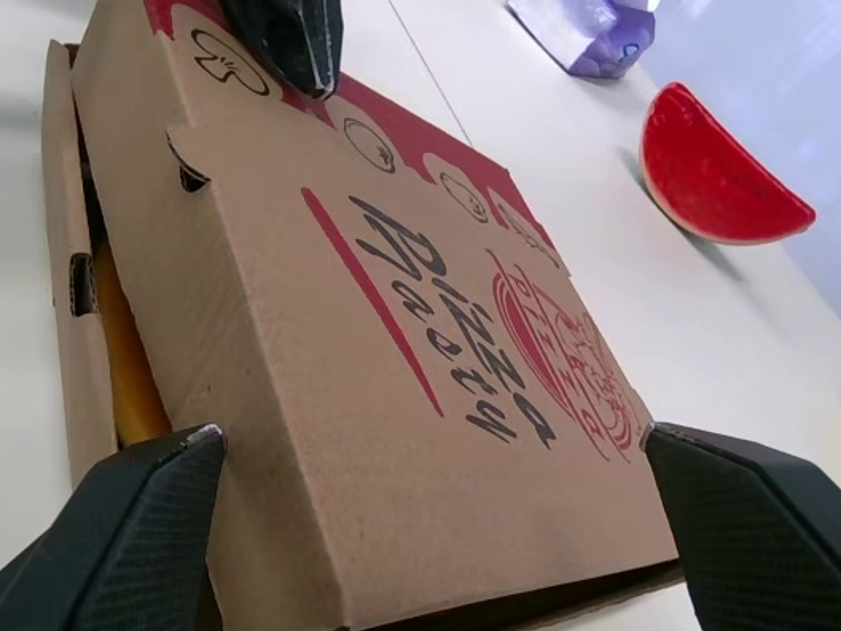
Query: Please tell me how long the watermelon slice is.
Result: I'd guess 12.3 centimetres.
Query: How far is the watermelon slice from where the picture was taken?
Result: Maybe 43.8 centimetres.
